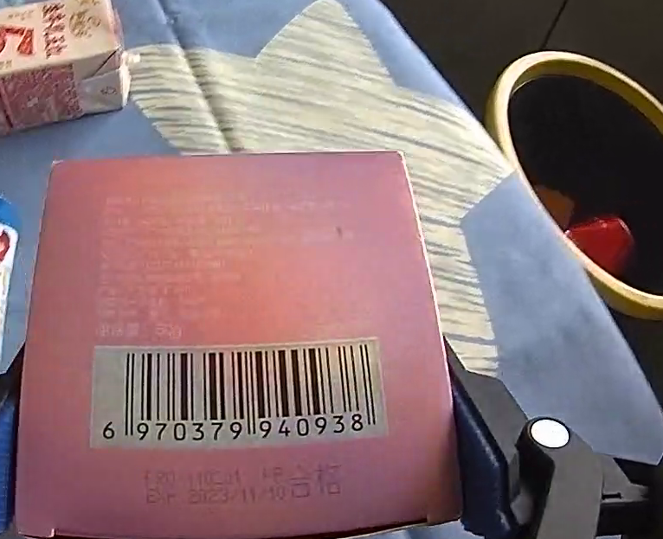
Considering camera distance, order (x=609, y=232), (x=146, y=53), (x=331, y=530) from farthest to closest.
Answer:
(x=609, y=232)
(x=146, y=53)
(x=331, y=530)

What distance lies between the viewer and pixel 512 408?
92 mm

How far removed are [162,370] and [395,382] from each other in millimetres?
40

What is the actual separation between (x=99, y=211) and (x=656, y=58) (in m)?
0.738

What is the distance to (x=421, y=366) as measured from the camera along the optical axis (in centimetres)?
9.5

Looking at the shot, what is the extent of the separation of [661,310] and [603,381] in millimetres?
124

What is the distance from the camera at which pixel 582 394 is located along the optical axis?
0.209 metres

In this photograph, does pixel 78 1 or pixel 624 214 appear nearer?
pixel 78 1

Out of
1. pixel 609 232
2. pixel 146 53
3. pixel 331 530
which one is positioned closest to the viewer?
pixel 331 530

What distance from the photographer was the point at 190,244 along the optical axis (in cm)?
9.6

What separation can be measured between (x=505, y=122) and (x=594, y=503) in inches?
12.28

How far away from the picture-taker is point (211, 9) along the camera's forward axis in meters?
0.267

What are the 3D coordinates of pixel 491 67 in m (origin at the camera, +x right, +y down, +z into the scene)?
(0.282, -0.326, 0.831)

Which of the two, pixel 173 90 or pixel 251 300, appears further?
pixel 173 90

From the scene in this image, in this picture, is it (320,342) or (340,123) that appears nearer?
(320,342)

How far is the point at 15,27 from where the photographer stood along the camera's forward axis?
192 millimetres

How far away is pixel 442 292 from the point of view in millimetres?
217

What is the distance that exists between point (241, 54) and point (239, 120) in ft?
0.153

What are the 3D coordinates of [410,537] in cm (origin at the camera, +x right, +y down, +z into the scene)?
(3.1, 9.4, 17.0)

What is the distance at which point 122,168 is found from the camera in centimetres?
10.0

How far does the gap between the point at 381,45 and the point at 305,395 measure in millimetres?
244

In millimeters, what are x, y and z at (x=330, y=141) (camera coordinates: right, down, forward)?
(0, -58, 240)

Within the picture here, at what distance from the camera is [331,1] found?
29.2cm
